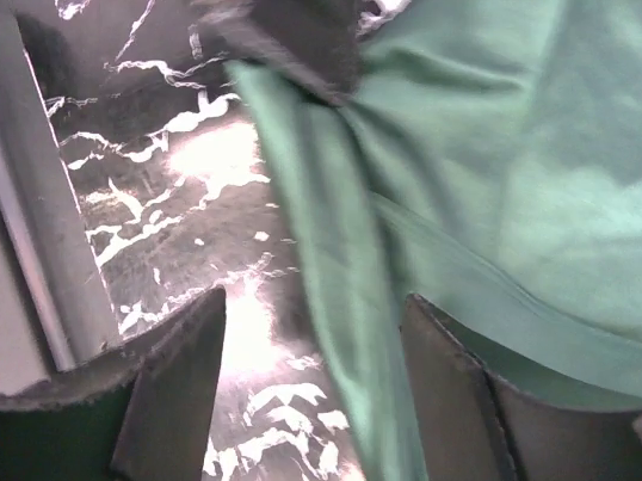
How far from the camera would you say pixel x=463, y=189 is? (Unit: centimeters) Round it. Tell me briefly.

Pixel x=463, y=189 appears at a camera distance of 21 cm.

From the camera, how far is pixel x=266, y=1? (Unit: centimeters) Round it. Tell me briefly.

Pixel x=266, y=1 has a depth from the camera of 14 cm.

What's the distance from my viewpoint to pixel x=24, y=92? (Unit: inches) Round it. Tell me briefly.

Seen from the camera, pixel x=24, y=92 lies at a depth of 9 in.

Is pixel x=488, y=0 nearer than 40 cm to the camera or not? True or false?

True

